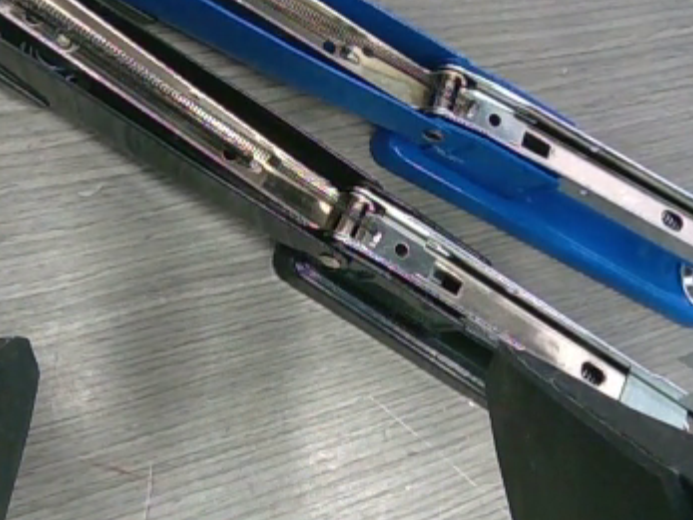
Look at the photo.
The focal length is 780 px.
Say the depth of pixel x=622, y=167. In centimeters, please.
24.4 cm
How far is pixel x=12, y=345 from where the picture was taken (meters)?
0.136 m
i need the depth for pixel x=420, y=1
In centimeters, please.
24.8 cm
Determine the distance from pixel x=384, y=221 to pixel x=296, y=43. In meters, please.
0.051 m
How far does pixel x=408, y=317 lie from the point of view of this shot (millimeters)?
222 mm
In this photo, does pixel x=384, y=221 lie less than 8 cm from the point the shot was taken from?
no
